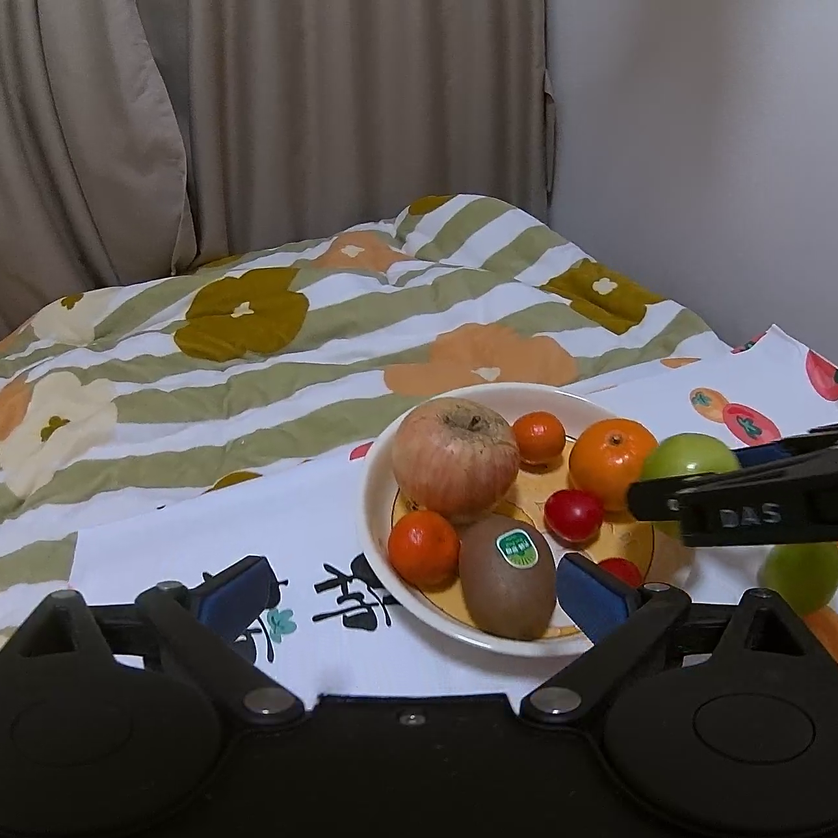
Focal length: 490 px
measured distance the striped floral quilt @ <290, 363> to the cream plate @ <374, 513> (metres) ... 0.523
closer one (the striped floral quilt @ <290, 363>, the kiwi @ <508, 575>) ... kiwi
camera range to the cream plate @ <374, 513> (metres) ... 0.267
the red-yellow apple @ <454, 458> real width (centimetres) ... 6.7
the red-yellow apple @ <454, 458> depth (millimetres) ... 241
